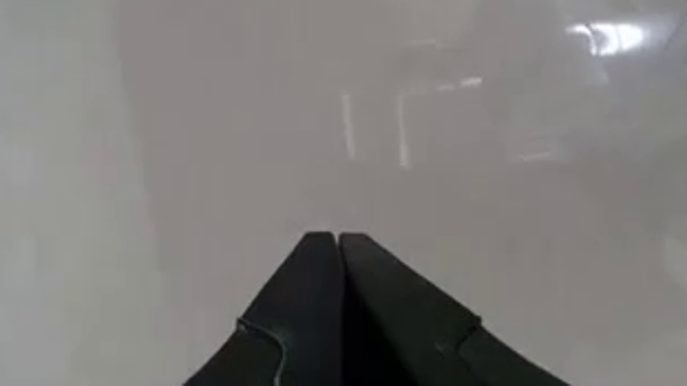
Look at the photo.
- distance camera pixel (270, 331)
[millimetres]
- Roughly 73 mm
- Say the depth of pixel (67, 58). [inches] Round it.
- Roughly 8 in
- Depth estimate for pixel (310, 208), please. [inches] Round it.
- Roughly 8 in
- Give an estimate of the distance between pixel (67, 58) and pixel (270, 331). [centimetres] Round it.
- Roughly 16 cm
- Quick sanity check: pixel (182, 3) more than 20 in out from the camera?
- No
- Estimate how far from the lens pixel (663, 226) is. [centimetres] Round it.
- Roughly 22 cm
